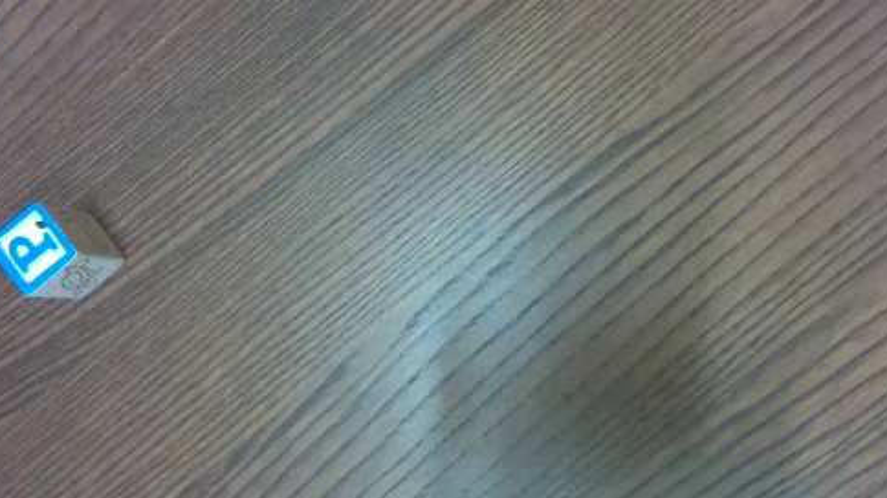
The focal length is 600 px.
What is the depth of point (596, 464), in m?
0.268
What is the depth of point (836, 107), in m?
0.258
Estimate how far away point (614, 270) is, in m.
0.265
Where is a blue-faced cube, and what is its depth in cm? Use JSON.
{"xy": [54, 249], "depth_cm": 24.9}
